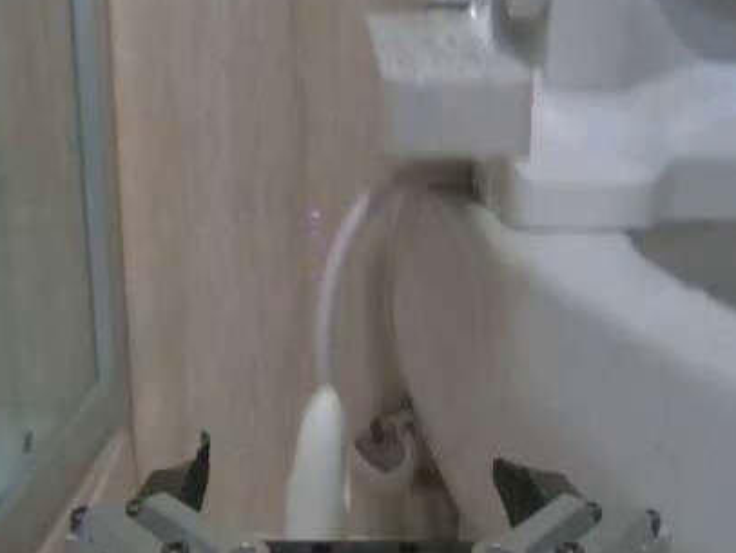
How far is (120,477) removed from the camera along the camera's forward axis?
27.22 inches

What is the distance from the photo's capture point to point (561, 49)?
1.299 feet

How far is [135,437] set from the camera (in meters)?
0.73

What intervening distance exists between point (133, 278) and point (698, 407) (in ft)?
2.10

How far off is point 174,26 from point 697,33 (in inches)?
21.26

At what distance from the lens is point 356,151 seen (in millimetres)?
710

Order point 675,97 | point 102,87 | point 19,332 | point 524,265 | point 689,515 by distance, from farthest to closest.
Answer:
point 102,87
point 19,332
point 675,97
point 524,265
point 689,515

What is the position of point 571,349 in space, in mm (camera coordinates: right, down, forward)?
(96, 26, 287)

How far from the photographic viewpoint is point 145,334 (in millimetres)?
715

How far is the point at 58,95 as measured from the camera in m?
0.62

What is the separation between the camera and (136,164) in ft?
2.29

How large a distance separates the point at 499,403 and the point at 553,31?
0.19m

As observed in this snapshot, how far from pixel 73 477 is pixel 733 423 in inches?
24.24

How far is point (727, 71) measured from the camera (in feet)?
1.30

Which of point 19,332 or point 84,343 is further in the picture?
point 84,343

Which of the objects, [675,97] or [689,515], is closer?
[689,515]

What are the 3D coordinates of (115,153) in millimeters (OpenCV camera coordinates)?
(-307, -111, 689)

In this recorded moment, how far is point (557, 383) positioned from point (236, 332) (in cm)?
49.9

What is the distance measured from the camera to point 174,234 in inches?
27.85

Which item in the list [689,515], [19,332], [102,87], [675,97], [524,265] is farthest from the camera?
[102,87]

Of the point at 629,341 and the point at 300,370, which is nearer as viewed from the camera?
the point at 629,341

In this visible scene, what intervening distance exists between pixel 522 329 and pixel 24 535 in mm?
472

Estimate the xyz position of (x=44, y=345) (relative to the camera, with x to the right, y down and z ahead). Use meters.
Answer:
(-0.342, 0.055, 0.594)
